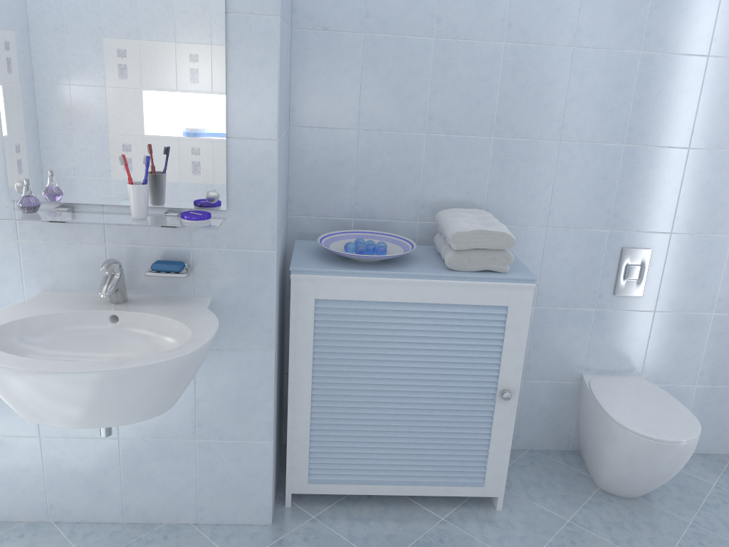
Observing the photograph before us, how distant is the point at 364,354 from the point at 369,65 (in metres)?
1.02

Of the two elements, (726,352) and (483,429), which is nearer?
(483,429)

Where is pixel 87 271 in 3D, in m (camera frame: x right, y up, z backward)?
(-0.84, 0.01, -1.91)

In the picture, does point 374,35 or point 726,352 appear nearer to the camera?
point 374,35

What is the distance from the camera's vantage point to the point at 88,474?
2.13 m

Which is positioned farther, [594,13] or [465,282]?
[594,13]

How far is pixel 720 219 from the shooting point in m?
2.50

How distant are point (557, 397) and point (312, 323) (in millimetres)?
1223

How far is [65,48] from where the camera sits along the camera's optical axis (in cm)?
171

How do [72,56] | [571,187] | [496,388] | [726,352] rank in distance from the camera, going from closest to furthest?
[72,56]
[496,388]
[571,187]
[726,352]

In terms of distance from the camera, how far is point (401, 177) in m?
2.38

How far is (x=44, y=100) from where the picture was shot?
175 cm

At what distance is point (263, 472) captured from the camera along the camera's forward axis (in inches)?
85.0

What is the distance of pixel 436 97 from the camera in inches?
90.5

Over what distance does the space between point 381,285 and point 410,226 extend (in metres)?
0.45

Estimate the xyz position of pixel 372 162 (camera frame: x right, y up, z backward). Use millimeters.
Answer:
(31, 416, -2359)

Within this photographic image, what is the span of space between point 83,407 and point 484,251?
127cm

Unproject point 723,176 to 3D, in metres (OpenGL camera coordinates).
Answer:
(1.39, 0.38, -2.45)

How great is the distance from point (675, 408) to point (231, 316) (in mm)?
1707

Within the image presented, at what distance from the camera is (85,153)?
180 centimetres

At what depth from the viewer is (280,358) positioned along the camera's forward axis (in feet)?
7.60

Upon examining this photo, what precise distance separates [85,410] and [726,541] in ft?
7.27

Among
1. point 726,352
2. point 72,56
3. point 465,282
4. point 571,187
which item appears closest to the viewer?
point 72,56
